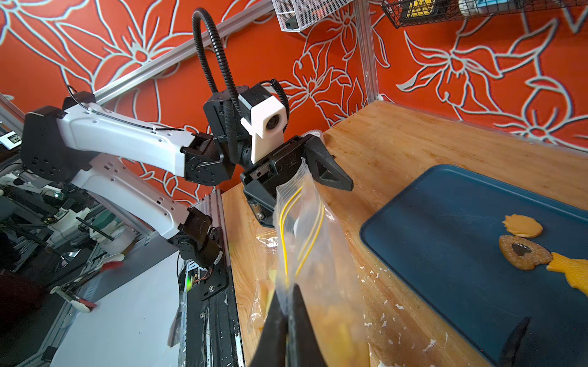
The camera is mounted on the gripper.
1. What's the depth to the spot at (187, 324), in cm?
44.8 centimeters.
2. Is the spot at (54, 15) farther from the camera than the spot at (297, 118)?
No.
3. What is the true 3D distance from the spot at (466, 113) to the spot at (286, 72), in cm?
55.0 centimeters.
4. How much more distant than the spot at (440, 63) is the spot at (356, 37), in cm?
18.0 centimeters.
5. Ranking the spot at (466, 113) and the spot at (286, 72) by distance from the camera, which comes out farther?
The spot at (286, 72).
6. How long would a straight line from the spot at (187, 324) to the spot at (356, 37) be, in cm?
96.0 centimeters.
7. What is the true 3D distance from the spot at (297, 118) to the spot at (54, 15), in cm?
67.5 centimeters.
